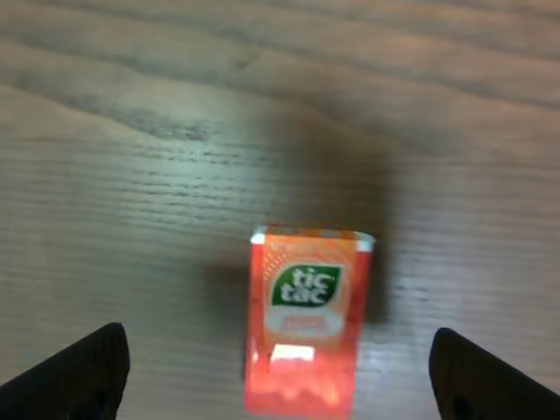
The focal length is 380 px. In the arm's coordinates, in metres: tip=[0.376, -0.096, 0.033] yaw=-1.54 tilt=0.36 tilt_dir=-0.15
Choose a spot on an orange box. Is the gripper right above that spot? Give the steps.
Orange box: pixel (308, 321)
Going straight down, the gripper lands at: (271, 312)
Gap right in the image ≈ 0.012 m
Gap up in the image ≈ -0.003 m
Image right, in the arm's axes = (cos(yaw), sin(yaw)) = (cos(-1.54), sin(-1.54)) = (0.031, -1.000)
Image up, in the arm's axes = (-sin(yaw), cos(yaw)) = (1.000, 0.031)
Move = gap right × image right + gap up × image up = 0.012 × (0.031, -1.000) + (-0.003) × (1.000, 0.031) = (-0.003, -0.012) m
Goal = tip + move = (0.376, -0.096) + (-0.003, -0.012) = (0.373, -0.108) m
Length of the move = √((-0.003)² + (-0.012)²) = 0.012 m
Lined up (within 0.02 m)? 0.012 < 0.02, so yes
